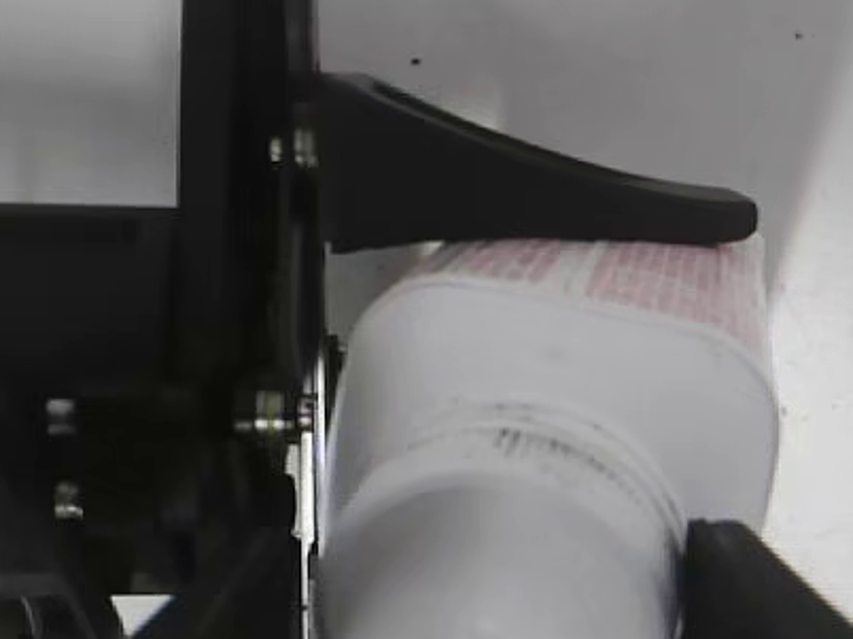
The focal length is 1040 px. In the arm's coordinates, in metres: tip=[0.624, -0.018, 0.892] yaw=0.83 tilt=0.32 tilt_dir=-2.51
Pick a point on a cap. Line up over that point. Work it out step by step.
Cap: pixel (497, 627)
Going straight down, the gripper lands at: (487, 603)
Error right in the picture ≈ 0.004 m
Error up in the picture ≈ 0.003 m
Picture right, in the arm's axes = (cos(yaw), sin(yaw)) = (cos(0.83), sin(0.83)) = (0.675, 0.738)
Picture up, in the arm's axes = (-sin(yaw), cos(yaw)) = (-0.738, 0.675)
Move = error right × picture right + error up × picture up = 0.004 × (0.675, 0.738) + 0.003 × (-0.738, 0.675) = (0.000, 0.005) m
New position = tip + move = (0.624, -0.018) + (0.000, 0.005) = (0.624, -0.013) m
Length of the move = √(0.000² + 0.005²) = 0.005 m
Lined up already (within 0.02 m)? 0.005 < 0.02, so yes
